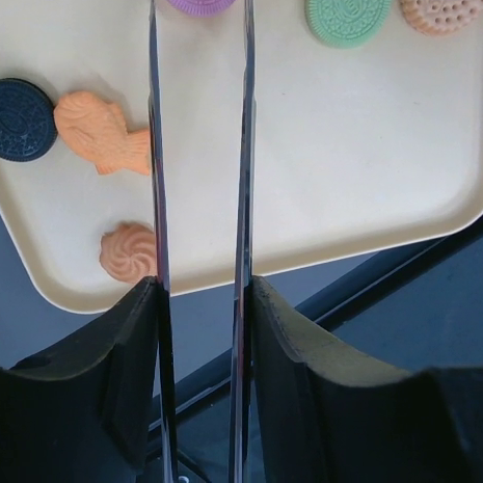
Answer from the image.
1. If a card slides sideways across the lens and the fish-shaped orange cookie located at 90,125 is still visible after the small ridged orange cookie located at 437,9 is hidden, which side did the card come from, left or right?
right
2. Suppose the robot spins its wrist half a turn around the camera's viewing axis. Would the small ridged orange cookie located at 437,9 then appear left or right of the fish-shaped orange cookie located at 90,125?
left
3. Plotting raw top-origin pixel (x, y) centers on a standard y-up chart, which point sits nearer the chart's bottom, the small ridged orange cookie located at 437,9 or the fish-shaped orange cookie located at 90,125?
the small ridged orange cookie
4. Scanning the photo from top to bottom, do you reach the small ridged orange cookie located at 437,9 after the fish-shaped orange cookie located at 90,125?
no
